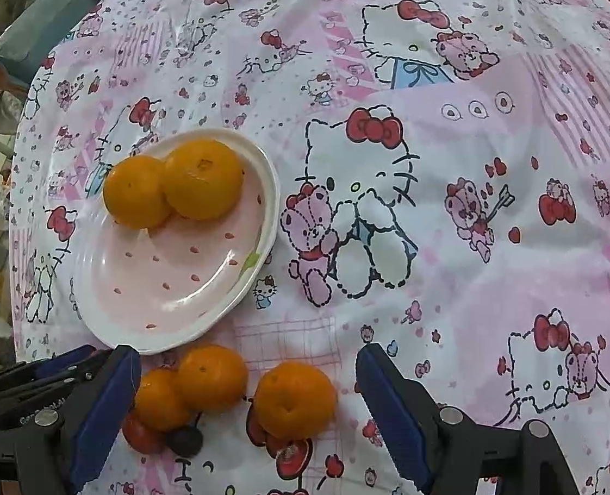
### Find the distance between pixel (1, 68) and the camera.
About 30.6 cm.

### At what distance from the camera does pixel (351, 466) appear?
About 15.2 cm.

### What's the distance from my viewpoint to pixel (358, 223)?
About 20.5 cm.

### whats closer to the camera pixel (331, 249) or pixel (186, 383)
Pixel (186, 383).

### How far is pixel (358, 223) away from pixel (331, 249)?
About 2.3 cm.

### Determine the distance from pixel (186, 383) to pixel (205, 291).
About 7.5 cm.

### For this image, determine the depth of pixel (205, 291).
About 23.4 cm.

